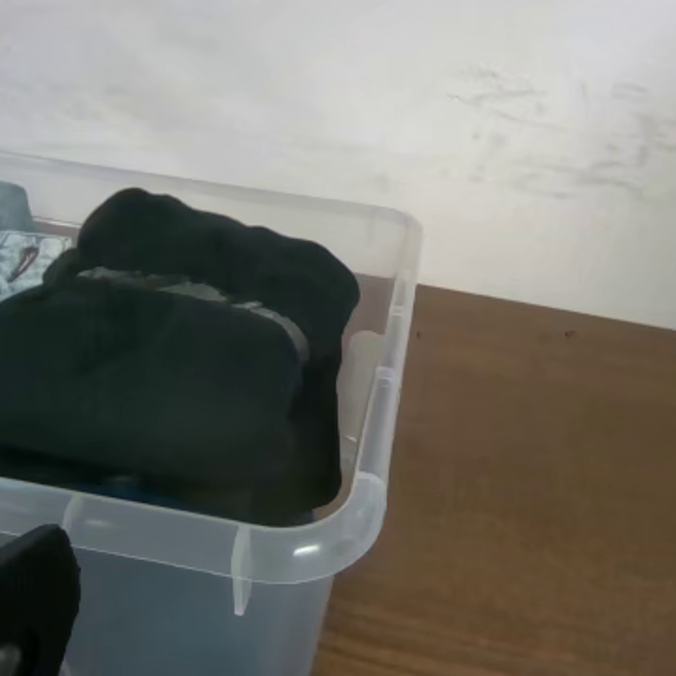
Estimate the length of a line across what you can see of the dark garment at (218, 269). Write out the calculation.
Actual size ≈ 12.6 cm
Edge pixels: (81, 229), (351, 309)
Apparent size = √((351 - 81)² + (309 - 229)²) = 282 px
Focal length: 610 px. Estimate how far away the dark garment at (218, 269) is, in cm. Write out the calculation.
Depth = focal length · actual size / apparent size = 610 · 12.6 / 282 = 27.3 cm
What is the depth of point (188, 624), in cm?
19.9
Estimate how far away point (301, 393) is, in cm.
22.0
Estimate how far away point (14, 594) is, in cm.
7.8
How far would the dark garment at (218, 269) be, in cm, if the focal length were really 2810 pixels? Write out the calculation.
Depth = focal length · actual size / apparent size = 2810 · 12.6 / 282 = 125.6 cm
